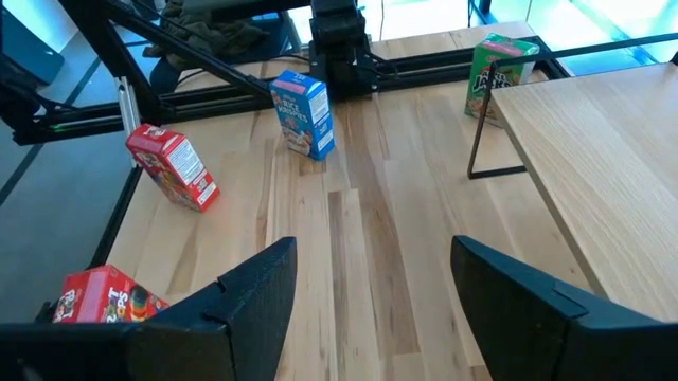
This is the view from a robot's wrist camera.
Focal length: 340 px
Compute the x-y correction (tool frame, no approach) needed to point the gripper at the blue cereal box located at x=298, y=91. Measure in mm. Reply in plain English. -> Move 74 mm left and 19 mm up.
The red box located at x=159, y=146 sideways from the fingers: how far, in mm? Reply in plain English. -> That's 241 mm left.
Would the hand remain short of the red box located at x=159, y=146 following a 610 mm forward move along its axis? (yes/no) -> no
How far ahead of your fingertips is the blue cereal box located at x=298, y=91, counting only the way the gripper faces, in mm? Reply in plain English. -> 383 mm.
